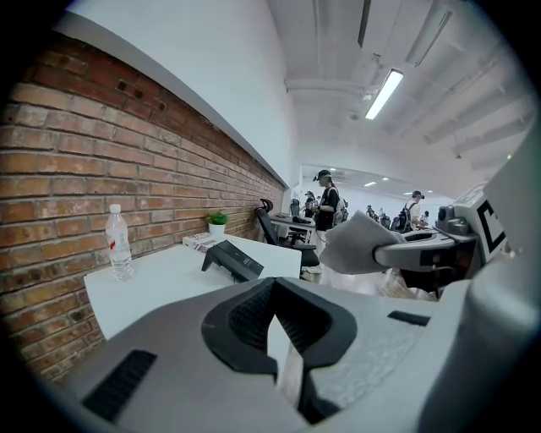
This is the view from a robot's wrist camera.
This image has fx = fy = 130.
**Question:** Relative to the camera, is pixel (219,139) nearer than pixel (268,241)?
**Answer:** yes

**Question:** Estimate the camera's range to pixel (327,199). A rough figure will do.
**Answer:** roughly 1.9 m

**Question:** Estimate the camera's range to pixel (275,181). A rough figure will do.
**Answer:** roughly 2.3 m

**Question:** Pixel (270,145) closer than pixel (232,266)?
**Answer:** no

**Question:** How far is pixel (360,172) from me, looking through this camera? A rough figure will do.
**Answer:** roughly 2.7 m

